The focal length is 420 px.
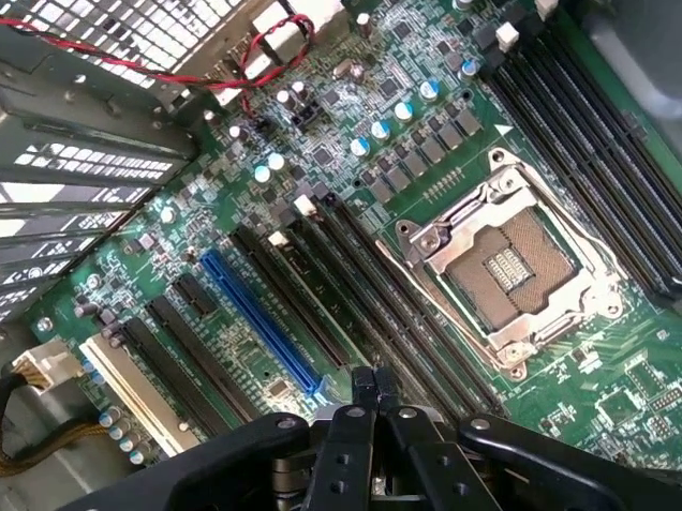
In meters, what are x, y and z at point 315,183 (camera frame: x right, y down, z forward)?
(-0.013, -0.036, 0.214)

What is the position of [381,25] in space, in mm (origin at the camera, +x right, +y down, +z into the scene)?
(19, -111, 202)

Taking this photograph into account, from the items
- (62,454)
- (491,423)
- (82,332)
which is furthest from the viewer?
(82,332)

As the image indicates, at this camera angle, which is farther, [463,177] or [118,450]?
[118,450]

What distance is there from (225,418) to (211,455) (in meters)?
0.161

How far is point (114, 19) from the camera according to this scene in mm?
135

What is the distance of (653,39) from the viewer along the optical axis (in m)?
0.169

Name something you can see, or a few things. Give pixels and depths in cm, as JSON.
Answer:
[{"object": "open socket", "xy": [513, 266], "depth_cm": 20.9}, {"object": "board", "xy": [352, 136], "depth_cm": 21.0}]

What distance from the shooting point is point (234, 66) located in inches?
7.97

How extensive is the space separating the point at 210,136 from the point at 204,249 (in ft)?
0.193

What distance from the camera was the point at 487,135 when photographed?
203 millimetres

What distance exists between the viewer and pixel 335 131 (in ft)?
0.691

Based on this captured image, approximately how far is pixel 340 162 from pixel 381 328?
0.285 feet

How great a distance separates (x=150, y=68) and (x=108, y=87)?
18 mm

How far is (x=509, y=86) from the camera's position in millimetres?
197

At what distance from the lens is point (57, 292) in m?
0.238

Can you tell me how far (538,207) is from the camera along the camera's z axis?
0.202 metres

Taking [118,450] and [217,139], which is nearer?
[217,139]
